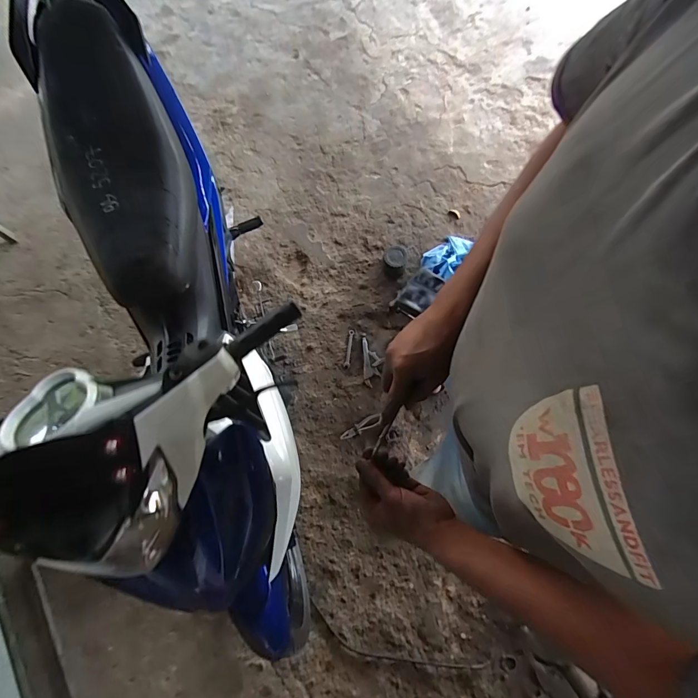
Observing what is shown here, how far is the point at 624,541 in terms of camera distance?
19.6 centimetres

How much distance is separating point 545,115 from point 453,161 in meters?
0.496

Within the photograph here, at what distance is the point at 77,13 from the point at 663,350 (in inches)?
50.17

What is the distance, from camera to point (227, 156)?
5.702 ft

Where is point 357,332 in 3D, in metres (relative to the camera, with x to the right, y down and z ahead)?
(0.035, -0.068, 1.544)

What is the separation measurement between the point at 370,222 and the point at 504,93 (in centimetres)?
96.2

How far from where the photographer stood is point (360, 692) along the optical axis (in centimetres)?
121.4

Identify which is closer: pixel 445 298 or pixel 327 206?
pixel 445 298

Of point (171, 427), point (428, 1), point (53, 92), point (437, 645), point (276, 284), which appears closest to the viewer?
point (171, 427)

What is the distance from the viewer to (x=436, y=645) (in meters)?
1.244

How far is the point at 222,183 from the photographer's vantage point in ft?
5.541

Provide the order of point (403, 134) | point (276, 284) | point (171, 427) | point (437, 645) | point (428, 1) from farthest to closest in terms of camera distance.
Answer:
point (428, 1) → point (403, 134) → point (276, 284) → point (437, 645) → point (171, 427)

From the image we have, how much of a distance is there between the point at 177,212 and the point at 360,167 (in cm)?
109.8

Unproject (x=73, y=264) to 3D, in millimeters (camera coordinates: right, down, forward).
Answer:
(-1153, -356, 1607)

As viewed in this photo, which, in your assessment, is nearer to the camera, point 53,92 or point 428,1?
point 53,92

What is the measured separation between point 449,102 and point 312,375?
1.488 metres

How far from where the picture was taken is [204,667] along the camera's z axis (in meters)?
1.248

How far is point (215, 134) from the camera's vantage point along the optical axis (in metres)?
1.769

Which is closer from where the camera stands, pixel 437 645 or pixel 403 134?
pixel 437 645

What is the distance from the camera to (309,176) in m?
1.718

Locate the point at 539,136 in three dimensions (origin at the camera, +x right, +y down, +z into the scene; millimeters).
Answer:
(869, -971, 1753)

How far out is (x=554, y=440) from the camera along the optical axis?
231mm

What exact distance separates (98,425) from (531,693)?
1.506 m
